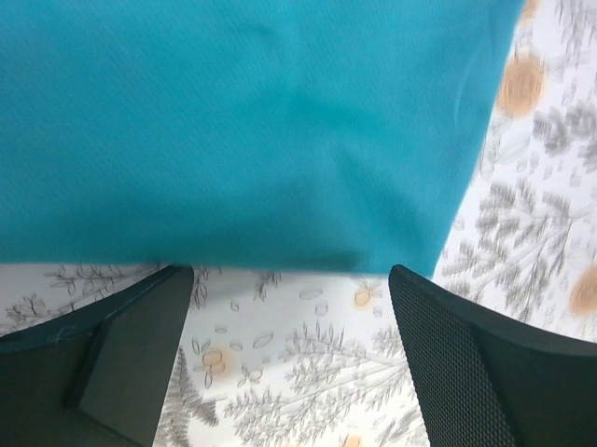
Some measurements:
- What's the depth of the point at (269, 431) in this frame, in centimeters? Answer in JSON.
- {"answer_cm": 19.2}
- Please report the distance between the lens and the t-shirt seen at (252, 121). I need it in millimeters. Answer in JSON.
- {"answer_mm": 145}
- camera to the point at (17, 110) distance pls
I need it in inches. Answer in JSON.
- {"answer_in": 4.6}
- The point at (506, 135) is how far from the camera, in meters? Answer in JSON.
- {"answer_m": 0.184}
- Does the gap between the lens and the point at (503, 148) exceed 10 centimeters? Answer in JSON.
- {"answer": true}
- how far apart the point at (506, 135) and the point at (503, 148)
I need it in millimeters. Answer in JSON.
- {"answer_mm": 7}
